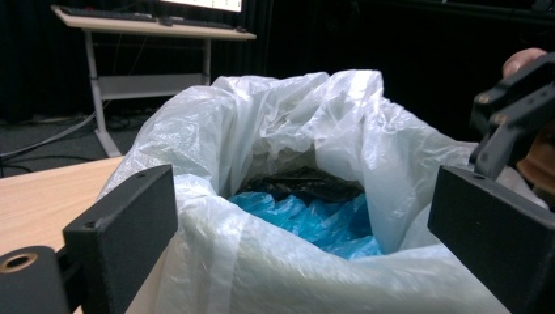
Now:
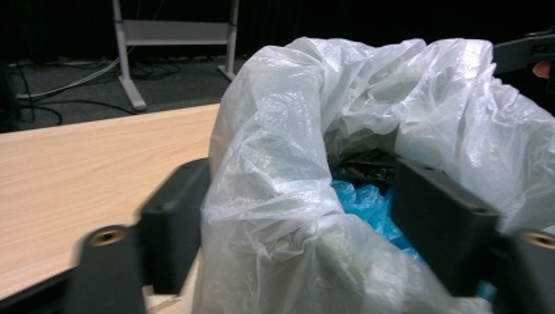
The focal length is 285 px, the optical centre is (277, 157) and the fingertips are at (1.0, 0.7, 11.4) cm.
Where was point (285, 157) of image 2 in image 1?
[172, 160]
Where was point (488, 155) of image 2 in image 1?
[380, 158]
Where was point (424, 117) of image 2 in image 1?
[329, 133]
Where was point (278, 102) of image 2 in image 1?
[173, 122]
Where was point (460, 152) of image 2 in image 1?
[360, 159]
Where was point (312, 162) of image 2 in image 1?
[195, 164]
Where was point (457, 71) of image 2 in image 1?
[348, 93]
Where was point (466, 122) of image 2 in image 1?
[363, 134]
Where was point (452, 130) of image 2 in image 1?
[350, 141]
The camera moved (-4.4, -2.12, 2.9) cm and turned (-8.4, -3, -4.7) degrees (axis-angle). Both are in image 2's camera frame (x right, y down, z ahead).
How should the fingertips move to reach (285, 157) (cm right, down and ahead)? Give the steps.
In image 1: (172, 160)
Lens distortion: small
Corrected for the turn = (172, 160) rotated by (8.4, 3, 4.7) degrees = (189, 110)
Shift in x = 189 - 285 = -96 px
Pixels from centre = 189 - 277 = -88 px
Depth = (focal length × move right - pixels from centre × move ahead) / shift = (285 × (-4.4) - (-88) × 2.9) / (-96) = (-1254 - (-255.2)) / (-96) = -998.8 / (-96) = 10.4 cm
Right of the camera = (x - centre x) × depth / focal length = (285 - 277) × 10.4 / 285 = 0.3 cm
Down from the camera = (y - centre y) × depth / focal length = (157 - 157) × 10.4 / 285 = 0.0 cm
Offset = (right, down, depth) - fingertips = (0.3, 0.0, 10.4) - (1.0, 0.7, 11.4) = (-0.7, -0.7, -1.0) cm
Between the fingers? yes
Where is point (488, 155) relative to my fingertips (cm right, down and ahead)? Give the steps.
In image 1: (380, 158)
Lens distortion: small
Corrected for the turn = (380, 158) rotated by (8.4, 3, 4.7) degrees = (399, 125)
Shift in x = 399 - 488 = -89 px
Pixels from centre = 399 - 277 = 122 px
Depth = (focal length × move right - pixels from centre × move ahead) / shift = (285 × (-4.4) - 122 × 2.9) / (-89) = (-1254 - 353.8) / (-89) = -1607.8 / (-89) = 18.1 cm
Right of the camera ≈ 13.6 cm
Down from the camera ≈ -0.1 cm
Offset = (right, down, depth) - fingertips = (13.6, -0.1, 18.1) - (1.0, 0.7, 11.4) = (12.6, -0.8, 6.7) cm
Between the fingers? no
